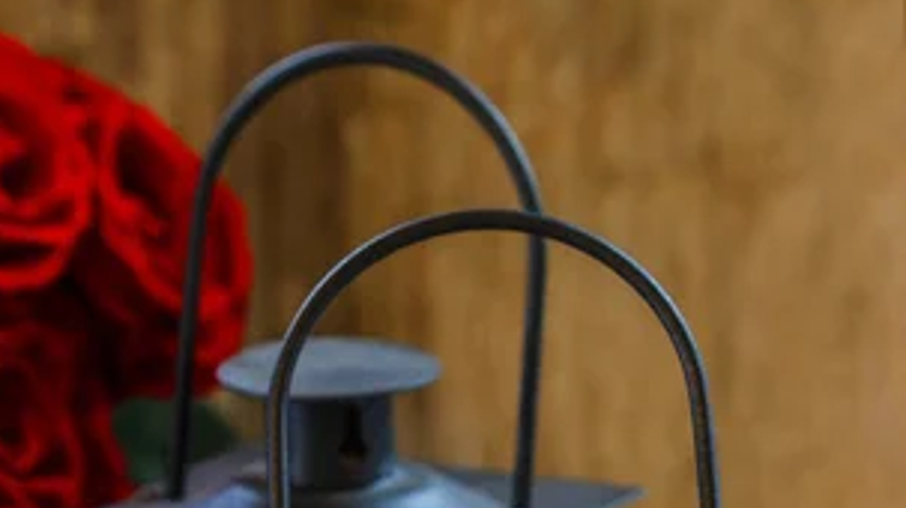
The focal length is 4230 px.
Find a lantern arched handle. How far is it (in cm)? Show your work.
Position in the image: (539, 231)
Edge pixels: (270, 398), (713, 416)
Size in pixels = √((713 - 270)² + (416 - 398)²) = 443 px
Physical size ≈ 7.9 cm
Distance = focal length · physical size / size in pixels = 4230 · 7.9 / 443 = 75.4 cm
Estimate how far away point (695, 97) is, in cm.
103.4
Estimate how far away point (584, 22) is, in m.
1.03
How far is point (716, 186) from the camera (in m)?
1.04
